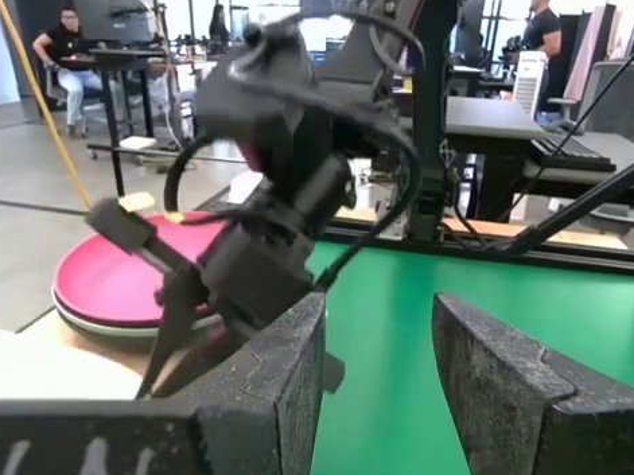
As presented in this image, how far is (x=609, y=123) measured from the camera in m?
2.235

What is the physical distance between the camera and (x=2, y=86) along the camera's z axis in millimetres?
5297

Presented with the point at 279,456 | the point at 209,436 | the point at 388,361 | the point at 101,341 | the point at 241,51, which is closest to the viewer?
the point at 209,436

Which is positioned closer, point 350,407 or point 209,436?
point 209,436

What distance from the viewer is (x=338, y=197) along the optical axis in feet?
0.928

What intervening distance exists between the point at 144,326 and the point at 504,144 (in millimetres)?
835

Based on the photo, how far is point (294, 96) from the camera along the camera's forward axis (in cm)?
23.3

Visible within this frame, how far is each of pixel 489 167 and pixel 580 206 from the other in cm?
35.6

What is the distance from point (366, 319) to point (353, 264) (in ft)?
0.448

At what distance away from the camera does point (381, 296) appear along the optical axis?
0.560 metres

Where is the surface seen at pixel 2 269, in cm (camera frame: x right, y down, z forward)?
(-156.2, 16.1, 223.1)

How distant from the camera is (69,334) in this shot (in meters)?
0.402

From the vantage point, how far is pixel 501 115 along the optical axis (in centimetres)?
106.8

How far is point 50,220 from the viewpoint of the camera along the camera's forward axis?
2.797 meters

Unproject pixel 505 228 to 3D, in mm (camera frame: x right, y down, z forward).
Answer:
(333, -17, 751)

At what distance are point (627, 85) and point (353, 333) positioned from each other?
2.428 metres

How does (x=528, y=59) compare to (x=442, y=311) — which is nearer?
(x=442, y=311)

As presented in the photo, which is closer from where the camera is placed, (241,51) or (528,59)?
(241,51)

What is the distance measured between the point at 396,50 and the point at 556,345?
36.4 centimetres

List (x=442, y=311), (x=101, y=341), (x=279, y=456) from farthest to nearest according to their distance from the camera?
(x=101, y=341), (x=442, y=311), (x=279, y=456)

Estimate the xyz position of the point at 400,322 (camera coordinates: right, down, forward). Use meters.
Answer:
(0.099, 0.100, 0.510)

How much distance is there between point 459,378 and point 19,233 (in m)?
3.092

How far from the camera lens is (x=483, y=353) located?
0.239ft
